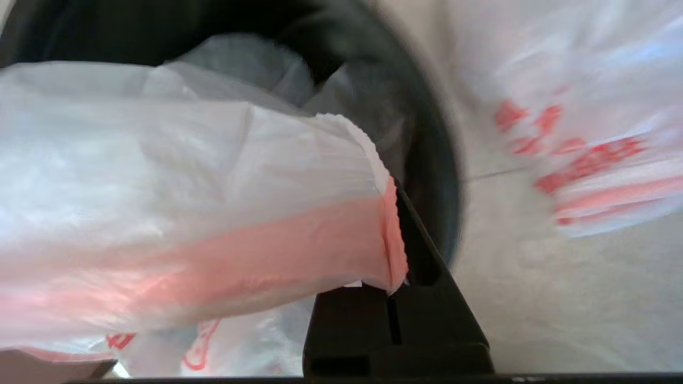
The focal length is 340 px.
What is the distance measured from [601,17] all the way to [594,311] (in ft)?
1.321

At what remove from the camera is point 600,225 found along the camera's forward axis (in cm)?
24.9

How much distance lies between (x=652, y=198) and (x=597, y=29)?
11.9cm

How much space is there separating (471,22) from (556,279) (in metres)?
0.355

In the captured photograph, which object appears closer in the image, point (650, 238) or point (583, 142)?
point (583, 142)

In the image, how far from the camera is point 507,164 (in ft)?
1.291

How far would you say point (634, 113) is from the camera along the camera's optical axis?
216mm

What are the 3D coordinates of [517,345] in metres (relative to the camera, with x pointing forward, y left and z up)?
(0.512, -0.265, -0.229)

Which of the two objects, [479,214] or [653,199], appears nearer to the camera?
[653,199]

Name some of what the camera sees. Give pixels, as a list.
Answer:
- hem (392, 234)

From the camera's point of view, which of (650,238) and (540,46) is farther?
(650,238)

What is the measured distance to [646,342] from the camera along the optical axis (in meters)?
0.450

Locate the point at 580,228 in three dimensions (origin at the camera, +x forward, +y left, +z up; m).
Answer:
(0.255, -0.179, -0.026)

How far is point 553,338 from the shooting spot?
491 mm

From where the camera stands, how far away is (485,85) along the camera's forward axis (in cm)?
26.3

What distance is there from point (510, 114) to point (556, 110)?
0.097 ft

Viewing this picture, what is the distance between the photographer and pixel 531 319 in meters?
0.486

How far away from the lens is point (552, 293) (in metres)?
0.458
